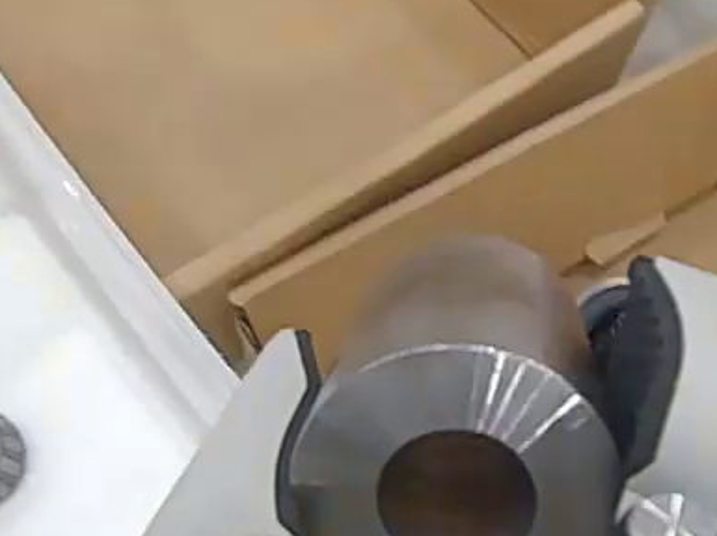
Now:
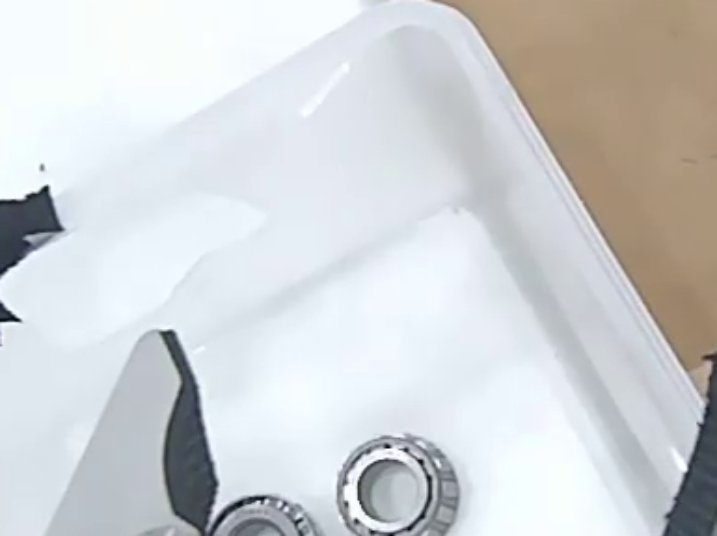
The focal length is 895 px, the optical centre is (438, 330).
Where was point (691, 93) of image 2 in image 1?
[194, 105]
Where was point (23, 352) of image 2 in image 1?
out of view
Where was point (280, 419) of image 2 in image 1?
out of view
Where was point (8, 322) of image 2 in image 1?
out of view
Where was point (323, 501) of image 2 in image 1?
out of view
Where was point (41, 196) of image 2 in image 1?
out of view
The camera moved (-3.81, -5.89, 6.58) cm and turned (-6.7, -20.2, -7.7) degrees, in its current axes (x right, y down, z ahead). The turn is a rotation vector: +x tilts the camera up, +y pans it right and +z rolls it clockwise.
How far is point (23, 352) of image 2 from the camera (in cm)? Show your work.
Same point in image 1: out of view, so can't triangulate
Depth by eye ≈ 26.7 cm
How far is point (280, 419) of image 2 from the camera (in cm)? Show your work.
Same point in image 1: out of view, so can't triangulate
Depth by eye ≈ 30.1 cm
